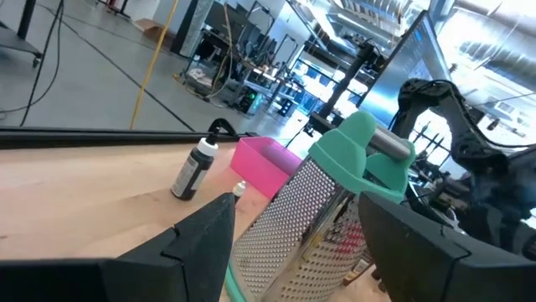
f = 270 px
Query: If this photo were mirrored horizontally, which would appear on the right, the grater or the small dark bottle located at [199, 160]?
A) the small dark bottle
B) the grater
Result: A) the small dark bottle
Query: Which way in the image would the small dark bottle located at [199, 160] need to slide to cover the grater, left or right?
A) left
B) right
Result: B) right
